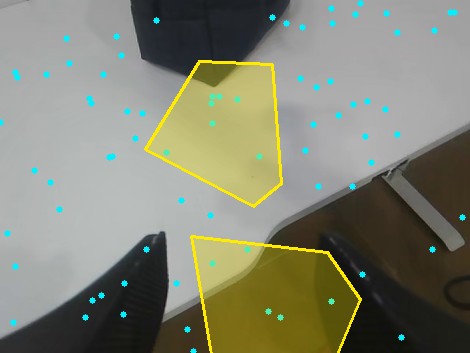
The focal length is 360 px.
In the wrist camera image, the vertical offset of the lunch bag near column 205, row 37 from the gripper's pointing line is 6.6 centimeters up.
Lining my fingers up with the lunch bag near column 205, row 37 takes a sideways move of 4.0 centimeters to the left.
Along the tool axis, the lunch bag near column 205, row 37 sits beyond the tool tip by 33.4 centimeters.
